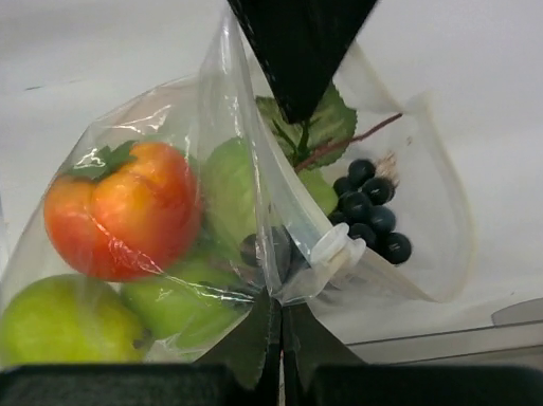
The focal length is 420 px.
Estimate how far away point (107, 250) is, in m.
0.195
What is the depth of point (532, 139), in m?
0.428
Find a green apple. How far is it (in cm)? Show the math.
Location: (181, 303)
Edge pixels: (171, 267), (204, 342)
Span in pixels = sqrt((204 - 171)^2 + (342 - 267)^2) = 82 px
True span: about 4.1 cm
Depth = focal length * true span / span in pixels = 420 * 4.1 / 82 = 21.0 cm
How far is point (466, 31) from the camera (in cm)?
47.4
